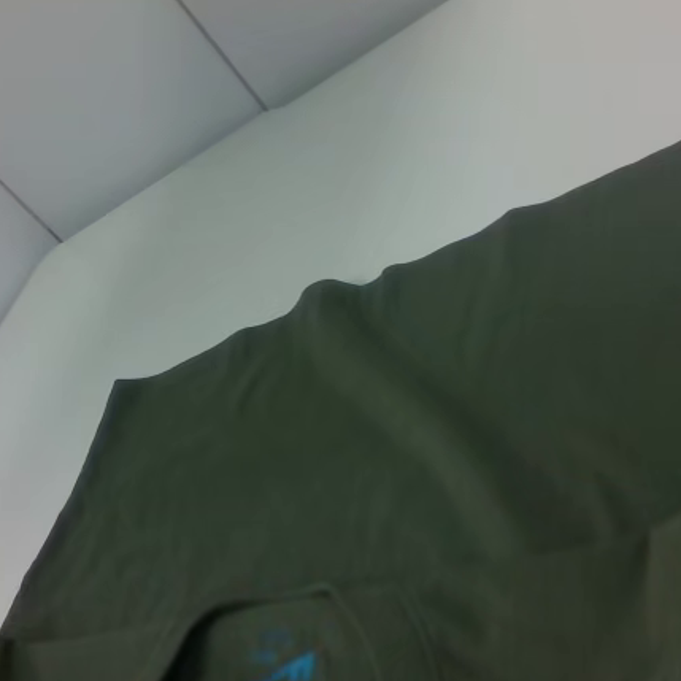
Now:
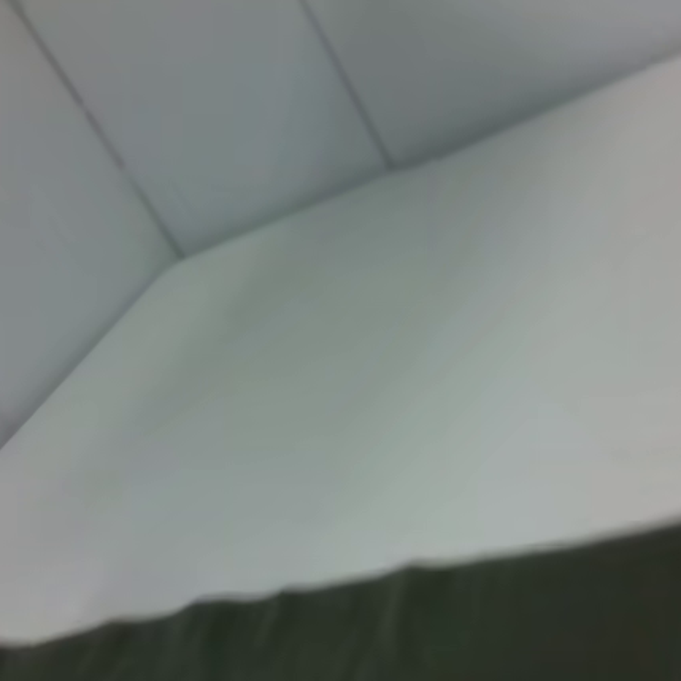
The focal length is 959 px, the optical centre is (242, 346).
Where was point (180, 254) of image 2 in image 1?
[59, 239]
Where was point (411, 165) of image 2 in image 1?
[289, 103]
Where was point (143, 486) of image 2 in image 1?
[53, 518]
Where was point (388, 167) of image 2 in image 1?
[264, 108]
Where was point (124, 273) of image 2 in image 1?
[2, 270]
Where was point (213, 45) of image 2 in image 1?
[48, 3]
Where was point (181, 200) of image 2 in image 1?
[50, 180]
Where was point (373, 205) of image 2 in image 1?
[256, 153]
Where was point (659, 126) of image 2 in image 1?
[546, 17]
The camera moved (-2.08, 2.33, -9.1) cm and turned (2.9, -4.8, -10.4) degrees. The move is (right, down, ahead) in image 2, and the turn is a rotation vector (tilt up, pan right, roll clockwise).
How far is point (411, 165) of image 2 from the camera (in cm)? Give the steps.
In image 1: (289, 103)
Lens distortion: small
Corrected for the turn = (289, 103) rotated by (-2.9, 4.8, 10.4) degrees = (407, 171)
Disparity in y = 171 - 165 = 6 px, too small to triangulate
Depth ~ 114.0 cm
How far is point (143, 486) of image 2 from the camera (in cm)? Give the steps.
In image 1: (53, 518)
Lens distortion: small
Corrected for the turn = (53, 518) rotated by (-2.9, 4.8, 10.4) degrees = (101, 536)
Disparity in y = 536 - 486 = 50 px
Pixels from centre = 536 - 346 = 190 px
Depth = (focal length * move down - pixels from centre * move ahead) / disparity = (959 * 2.33 - 190 * (-9.1)) / 50 = (2234.47 - (-1729)) / 50 = 3963.47 / 50 = 79.3 cm
